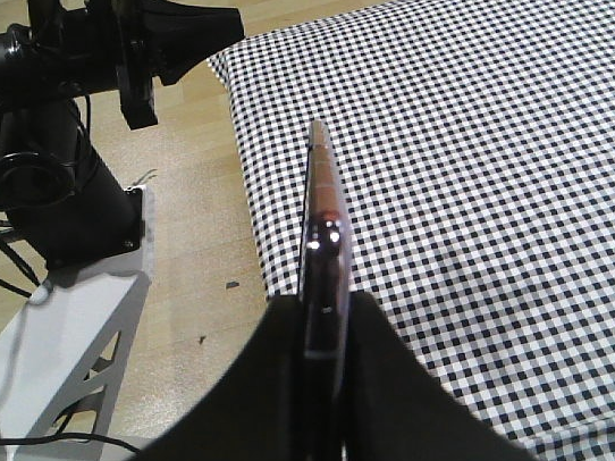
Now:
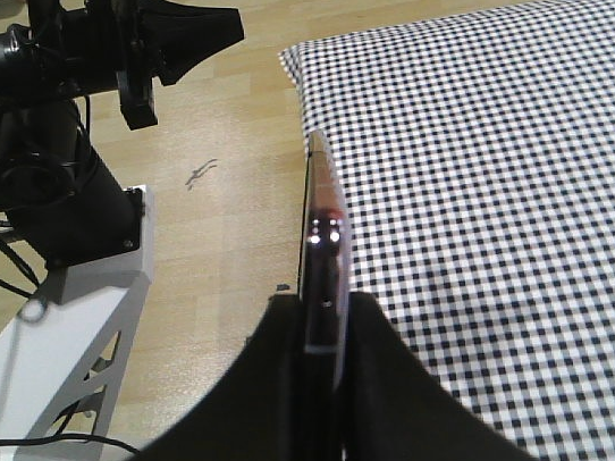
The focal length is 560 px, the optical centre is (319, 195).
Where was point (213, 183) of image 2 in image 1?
[155, 192]
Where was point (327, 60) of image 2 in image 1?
[251, 58]
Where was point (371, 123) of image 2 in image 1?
[297, 111]
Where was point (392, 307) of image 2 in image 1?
hidden
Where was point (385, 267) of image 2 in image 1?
hidden
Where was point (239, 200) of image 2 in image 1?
[182, 206]
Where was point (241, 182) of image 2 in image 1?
[182, 188]
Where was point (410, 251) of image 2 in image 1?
hidden
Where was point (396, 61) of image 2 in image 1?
[317, 53]
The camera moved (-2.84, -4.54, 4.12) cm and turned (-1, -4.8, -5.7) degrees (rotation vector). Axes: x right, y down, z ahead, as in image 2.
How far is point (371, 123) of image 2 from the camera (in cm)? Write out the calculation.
Same point in image 1: (297, 111)
Lens distortion: small
Without the rotation = (297, 111) rotated by (1, 4.8, 5.7) degrees = (353, 101)
Disparity in y = 101 - 123 = -22 px
Pixels from centre = 101 - 195 = -94 px
Depth = (focal length * move down - pixels from centre * move ahead) / disparity = (560 * (-4.54) - (-94) * 4.12) / (-22) = (-2542.4 - (-387.28)) / (-22) = -2155.12 / (-22) = 98.0 cm
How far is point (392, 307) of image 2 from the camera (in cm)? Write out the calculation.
Same point in image 1: hidden, so can't triangulate
Depth ≈ 76.3 cm
